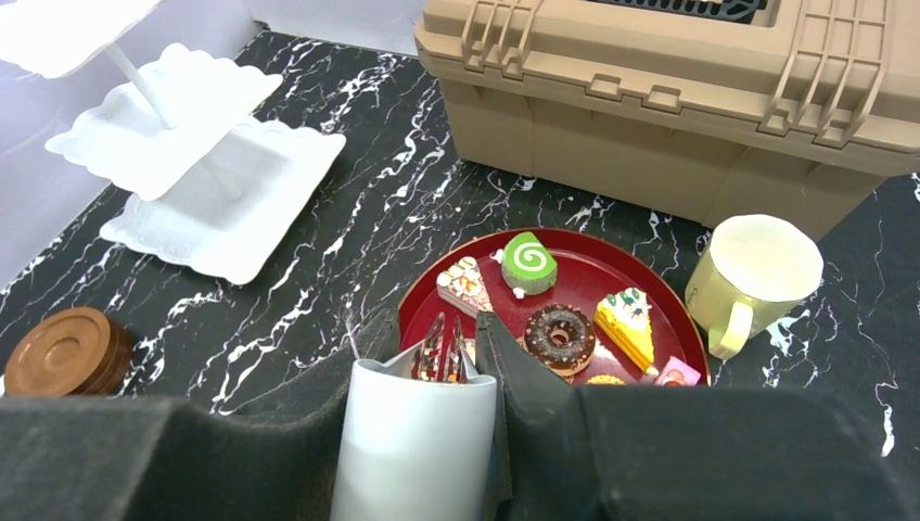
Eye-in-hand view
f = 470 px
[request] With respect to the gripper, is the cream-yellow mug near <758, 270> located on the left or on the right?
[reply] right
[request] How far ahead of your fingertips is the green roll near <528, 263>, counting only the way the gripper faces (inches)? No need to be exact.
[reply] 9
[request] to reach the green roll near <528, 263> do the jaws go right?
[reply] yep
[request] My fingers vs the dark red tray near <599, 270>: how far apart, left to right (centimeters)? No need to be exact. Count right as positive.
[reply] +16
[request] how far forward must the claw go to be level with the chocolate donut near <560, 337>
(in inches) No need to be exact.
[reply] 6
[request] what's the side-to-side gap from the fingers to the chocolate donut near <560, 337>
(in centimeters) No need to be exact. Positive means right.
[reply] +11
